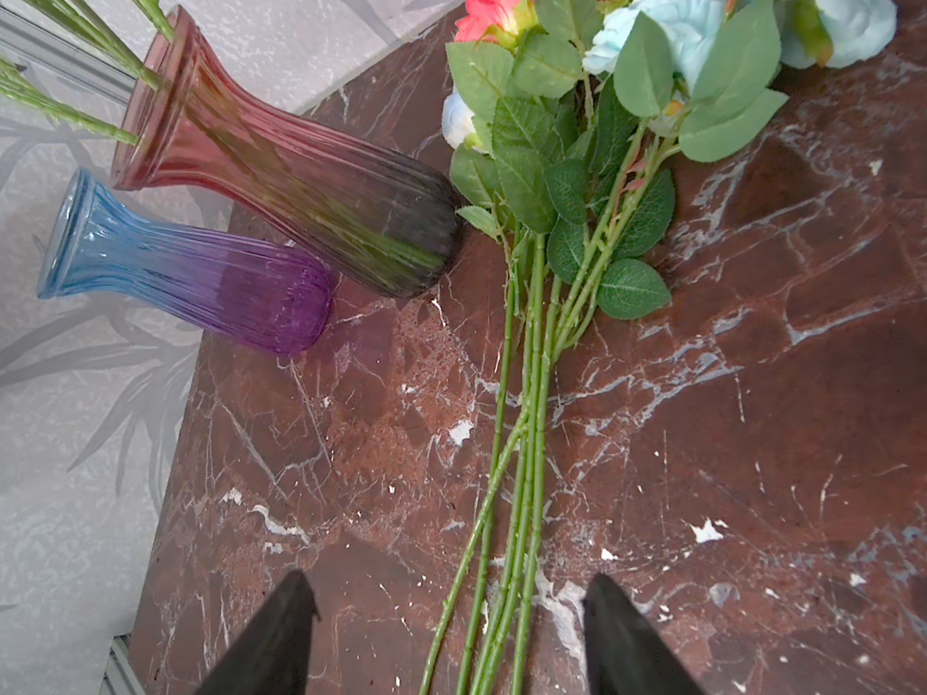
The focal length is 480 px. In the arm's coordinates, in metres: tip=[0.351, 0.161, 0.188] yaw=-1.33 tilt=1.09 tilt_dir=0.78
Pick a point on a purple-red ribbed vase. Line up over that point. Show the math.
Purple-red ribbed vase: at (360, 203)
Spot straight below the gripper: (719, 559)
Offset right in the picture: about -0.153 m
Offset up in the picture: about 0.206 m
Picture right, in the arm's axes = (cos(yaw), sin(yaw)) = (cos(-1.33), sin(-1.33)) = (0.238, -0.971)
Picture up, in the arm's axes = (-sin(yaw), cos(yaw)) = (0.971, 0.238)
Move = offset right * picture right + offset up * picture up = -0.153 * (0.238, -0.971) + 0.206 * (0.971, 0.238) = (0.164, 0.198) m
New position = tip + move = (0.351, 0.161) + (0.164, 0.198) = (0.515, 0.359) m
Length of the move = sqrt(0.164^2 + 0.198^2) = 0.257 m
Lined up before the move (within 0.02 m)? 0.257 >= 0.02, so no
